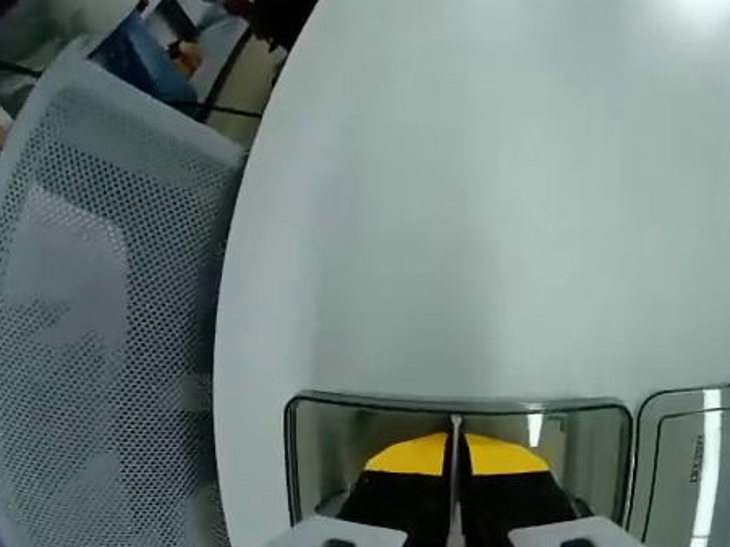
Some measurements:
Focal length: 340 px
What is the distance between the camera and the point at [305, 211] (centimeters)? About 18.0 cm.
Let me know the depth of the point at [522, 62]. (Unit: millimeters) I'd say 169 mm.
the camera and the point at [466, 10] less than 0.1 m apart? No.
